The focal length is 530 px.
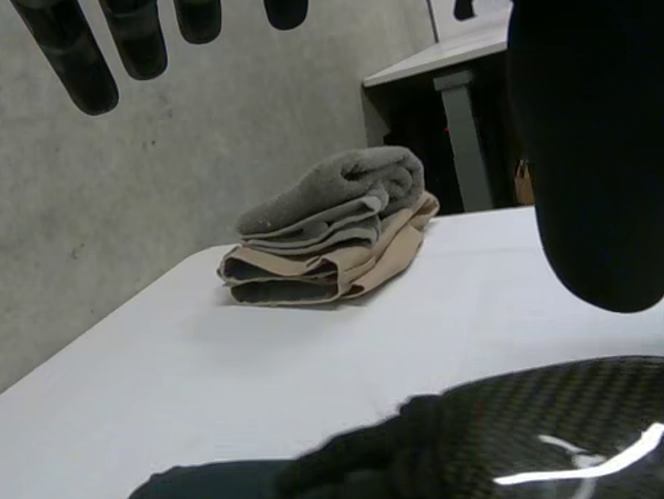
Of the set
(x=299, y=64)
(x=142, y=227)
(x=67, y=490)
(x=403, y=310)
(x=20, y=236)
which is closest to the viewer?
(x=67, y=490)

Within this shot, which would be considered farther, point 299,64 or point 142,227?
point 299,64

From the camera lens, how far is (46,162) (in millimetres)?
698

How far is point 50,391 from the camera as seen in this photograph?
1.921 feet

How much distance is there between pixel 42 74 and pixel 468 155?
121.3 centimetres

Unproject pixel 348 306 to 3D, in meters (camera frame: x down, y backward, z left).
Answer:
(0.061, -0.570, -0.017)

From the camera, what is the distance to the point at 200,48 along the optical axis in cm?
101.2

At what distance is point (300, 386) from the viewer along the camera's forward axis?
457 mm

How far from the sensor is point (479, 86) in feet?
5.215

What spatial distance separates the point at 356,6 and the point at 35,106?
1.326 metres

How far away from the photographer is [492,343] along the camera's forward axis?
1.442 feet

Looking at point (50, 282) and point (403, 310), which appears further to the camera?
point (50, 282)

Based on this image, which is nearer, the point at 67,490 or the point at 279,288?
the point at 67,490

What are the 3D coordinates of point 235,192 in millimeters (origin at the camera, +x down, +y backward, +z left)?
(-118, -1077, 202)

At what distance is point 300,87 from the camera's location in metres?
1.356

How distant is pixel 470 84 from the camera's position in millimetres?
1558

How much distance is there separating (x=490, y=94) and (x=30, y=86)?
1326 millimetres

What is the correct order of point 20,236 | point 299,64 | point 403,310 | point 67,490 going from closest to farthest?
point 67,490 → point 403,310 → point 20,236 → point 299,64

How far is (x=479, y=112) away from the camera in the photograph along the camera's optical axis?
1.584 meters

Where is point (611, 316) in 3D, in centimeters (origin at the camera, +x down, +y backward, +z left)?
(5.3, -43.0, -22.2)

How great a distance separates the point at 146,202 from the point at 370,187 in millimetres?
447

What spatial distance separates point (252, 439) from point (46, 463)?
0.200 m

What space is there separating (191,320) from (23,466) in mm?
242
